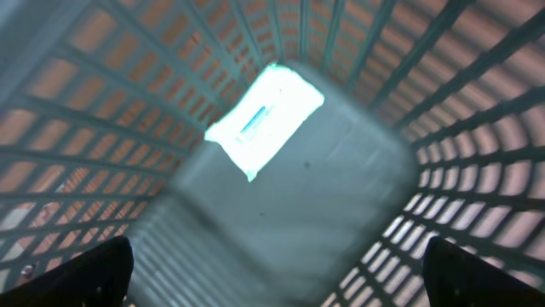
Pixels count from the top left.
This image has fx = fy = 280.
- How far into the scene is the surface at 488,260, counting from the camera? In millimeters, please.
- Maybe 166 millimeters.
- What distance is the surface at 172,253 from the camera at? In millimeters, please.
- It's roughly 350 millimeters from the lens.
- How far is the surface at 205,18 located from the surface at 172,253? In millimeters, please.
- 279 millimeters
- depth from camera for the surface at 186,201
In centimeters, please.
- Roughly 35.3 centimeters from the viewpoint.
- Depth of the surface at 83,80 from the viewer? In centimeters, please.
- Its depth is about 17.6 centimeters.
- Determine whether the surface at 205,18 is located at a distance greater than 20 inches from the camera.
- no
